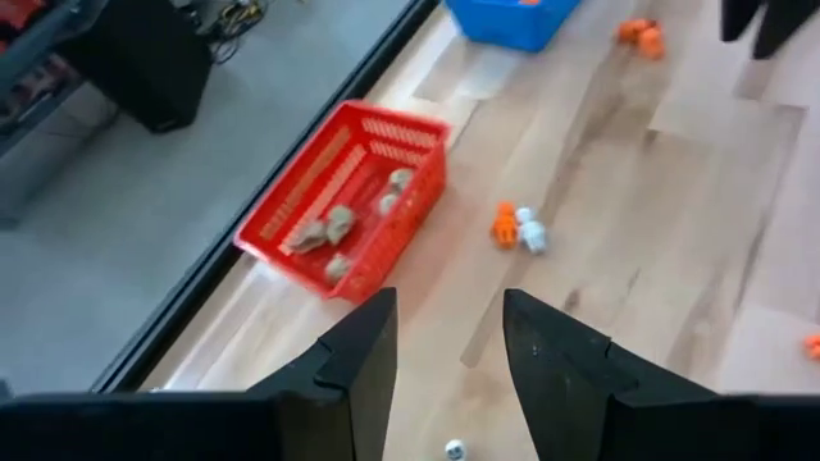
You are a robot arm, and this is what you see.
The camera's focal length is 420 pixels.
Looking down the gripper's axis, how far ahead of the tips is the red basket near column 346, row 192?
Approximately 26.9 centimetres

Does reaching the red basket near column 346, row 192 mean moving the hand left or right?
Left

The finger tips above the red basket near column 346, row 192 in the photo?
No

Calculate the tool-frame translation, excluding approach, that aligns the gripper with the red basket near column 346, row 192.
7.2 centimetres to the left / 3.7 centimetres down

